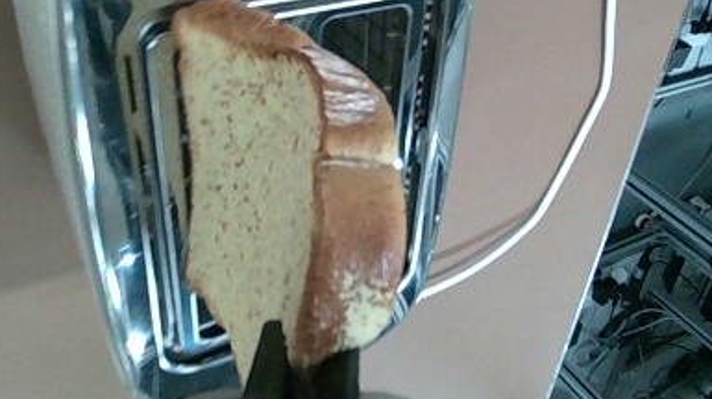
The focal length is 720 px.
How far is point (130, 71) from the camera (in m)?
0.22
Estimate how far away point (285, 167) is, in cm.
15.1
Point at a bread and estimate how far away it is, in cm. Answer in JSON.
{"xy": [296, 217], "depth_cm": 14.4}
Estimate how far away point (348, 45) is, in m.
0.26
